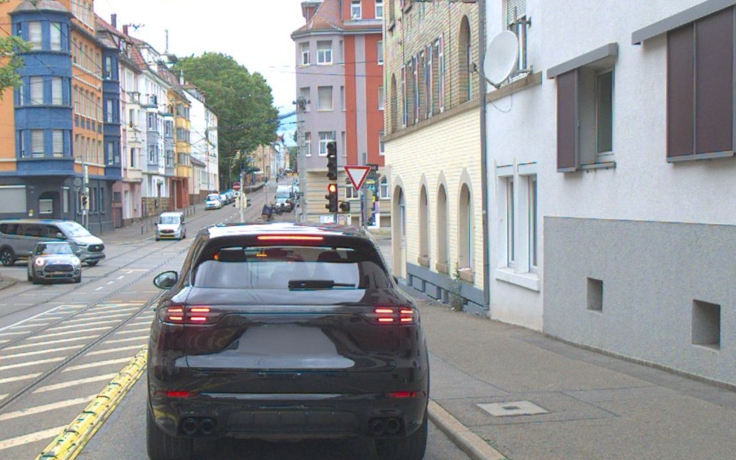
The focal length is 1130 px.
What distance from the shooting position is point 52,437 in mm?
8925

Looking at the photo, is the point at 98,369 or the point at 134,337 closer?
the point at 98,369

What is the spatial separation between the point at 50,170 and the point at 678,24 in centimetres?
6583

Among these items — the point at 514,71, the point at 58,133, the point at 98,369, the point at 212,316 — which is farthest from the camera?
the point at 58,133

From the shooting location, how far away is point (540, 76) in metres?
17.4

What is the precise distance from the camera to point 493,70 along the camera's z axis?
58.7 ft

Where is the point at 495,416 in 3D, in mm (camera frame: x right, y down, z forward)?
(1078, 1518, 9720)

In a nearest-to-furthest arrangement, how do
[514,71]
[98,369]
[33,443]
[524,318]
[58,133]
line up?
[33,443], [98,369], [514,71], [524,318], [58,133]

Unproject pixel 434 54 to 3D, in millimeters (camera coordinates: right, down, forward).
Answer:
(1550, -3937, 26915)

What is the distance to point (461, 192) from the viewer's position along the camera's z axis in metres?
23.8

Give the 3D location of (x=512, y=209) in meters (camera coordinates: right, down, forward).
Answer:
(2.55, -0.34, 20.27)

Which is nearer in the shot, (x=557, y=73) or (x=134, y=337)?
(x=557, y=73)

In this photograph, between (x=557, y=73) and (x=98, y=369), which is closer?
(x=98, y=369)

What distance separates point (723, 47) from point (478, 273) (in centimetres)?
1223

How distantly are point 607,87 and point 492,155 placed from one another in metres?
5.71

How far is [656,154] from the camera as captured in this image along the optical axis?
1245 cm

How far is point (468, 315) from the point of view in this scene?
874 inches

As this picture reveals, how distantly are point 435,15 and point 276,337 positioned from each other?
66.6ft

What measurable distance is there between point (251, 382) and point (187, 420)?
51cm

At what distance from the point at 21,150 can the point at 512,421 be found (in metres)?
68.7

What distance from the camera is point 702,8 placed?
35.6 feet

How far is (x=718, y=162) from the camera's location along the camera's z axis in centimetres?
1088

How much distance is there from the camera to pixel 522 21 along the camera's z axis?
18.8 metres
